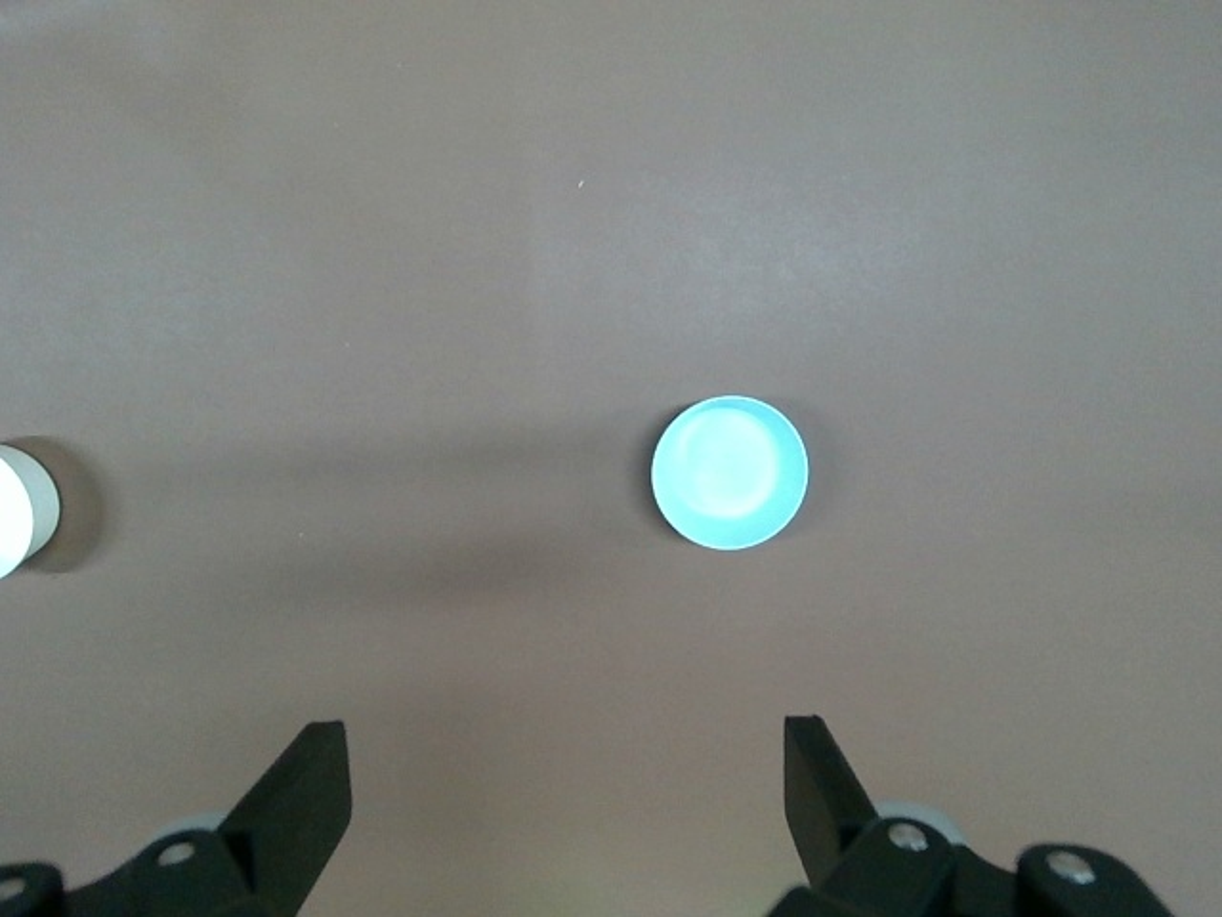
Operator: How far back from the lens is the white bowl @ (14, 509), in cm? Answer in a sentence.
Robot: The distance between the lens and the white bowl @ (14, 509) is 56.7 cm.
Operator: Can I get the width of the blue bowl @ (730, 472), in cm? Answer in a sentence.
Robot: For the blue bowl @ (730, 472), the width is 12.5 cm.
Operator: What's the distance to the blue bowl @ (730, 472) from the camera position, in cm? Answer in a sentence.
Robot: In this image, the depth of the blue bowl @ (730, 472) is roughly 60.6 cm.
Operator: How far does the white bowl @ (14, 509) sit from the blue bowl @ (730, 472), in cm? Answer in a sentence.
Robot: A straight line from the blue bowl @ (730, 472) to the white bowl @ (14, 509) would be 56.2 cm long.
